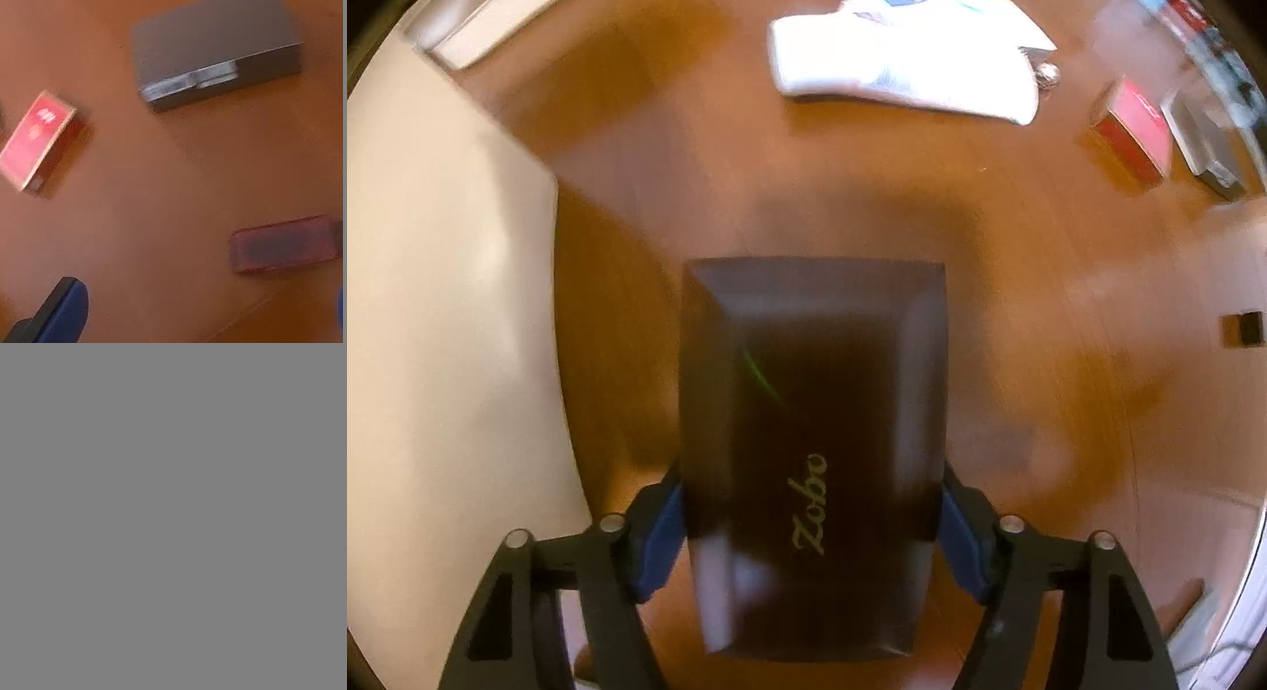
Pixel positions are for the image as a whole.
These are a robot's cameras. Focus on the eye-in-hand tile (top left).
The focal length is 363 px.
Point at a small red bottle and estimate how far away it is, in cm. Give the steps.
Position in the image: (304, 242)
Edge pixels: (306, 217), (315, 265)
Size in pixels = √((315 − 306)² + (265 − 217)²) = 49 px
Physical size ≈ 3.3 cm
Distance = focal length × physical size ÷ size in pixels = 363 × 3.3 ÷ 49 = 24.4 cm
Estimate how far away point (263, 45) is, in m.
0.265
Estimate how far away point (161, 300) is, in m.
0.262
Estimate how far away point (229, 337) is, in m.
0.245
